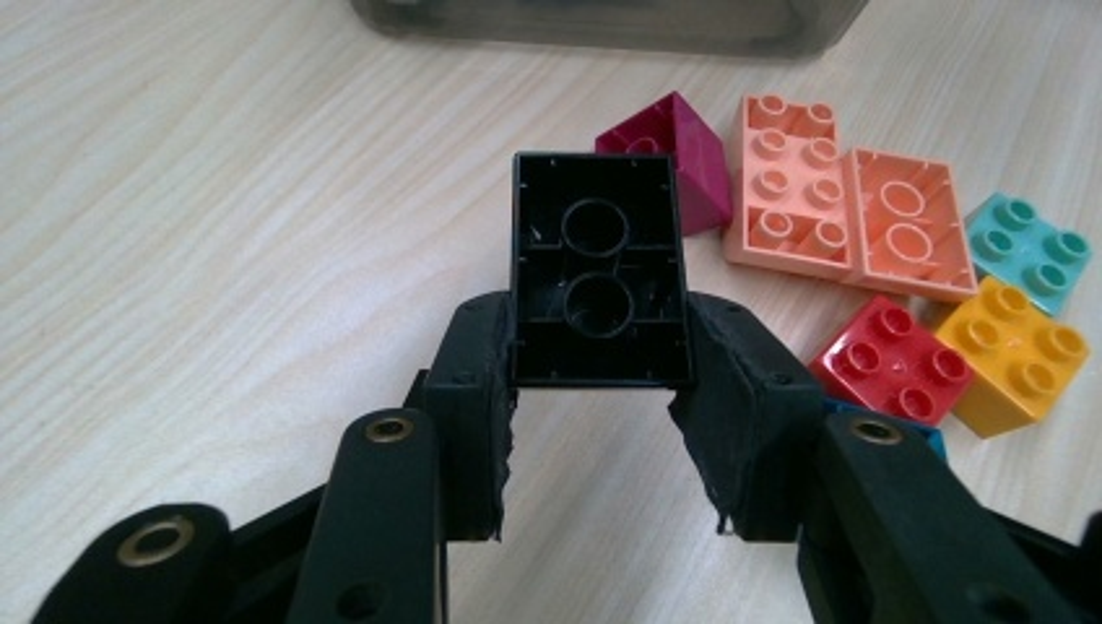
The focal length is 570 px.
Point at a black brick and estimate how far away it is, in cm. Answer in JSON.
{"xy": [599, 266], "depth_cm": 10.2}
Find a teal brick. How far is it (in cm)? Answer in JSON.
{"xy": [1033, 245], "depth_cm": 16.9}
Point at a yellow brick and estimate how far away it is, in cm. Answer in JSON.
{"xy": [1014, 354], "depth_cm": 15.2}
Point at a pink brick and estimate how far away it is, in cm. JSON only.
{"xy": [781, 188], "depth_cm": 16.7}
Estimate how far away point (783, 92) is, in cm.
21.9
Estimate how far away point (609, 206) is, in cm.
10.0
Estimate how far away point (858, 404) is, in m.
0.144
